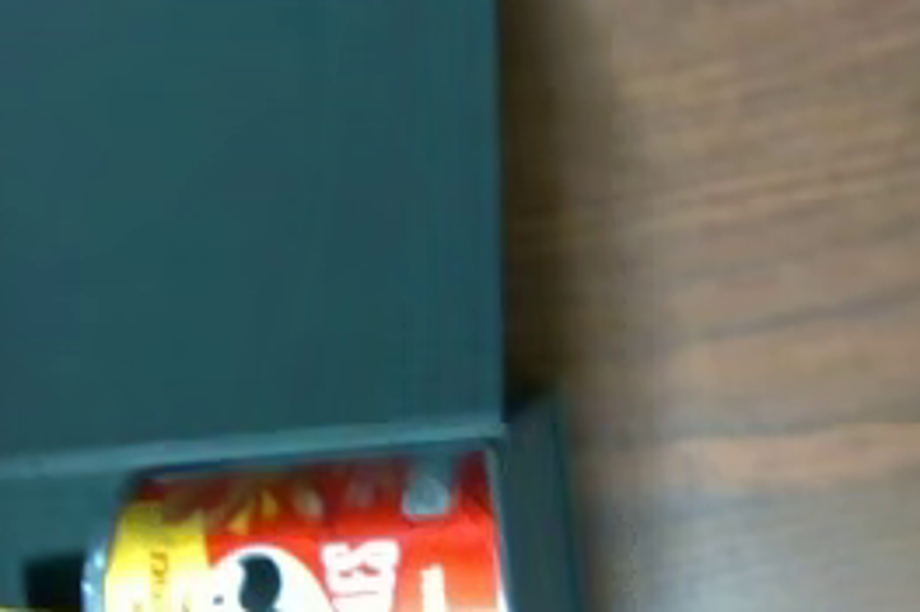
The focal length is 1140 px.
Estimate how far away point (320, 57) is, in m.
0.275
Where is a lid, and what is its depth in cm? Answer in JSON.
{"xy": [110, 246], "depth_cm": 26.5}
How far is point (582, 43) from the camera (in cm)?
30.5
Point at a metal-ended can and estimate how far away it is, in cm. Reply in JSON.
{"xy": [288, 585], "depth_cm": 26.0}
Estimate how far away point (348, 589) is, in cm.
25.9
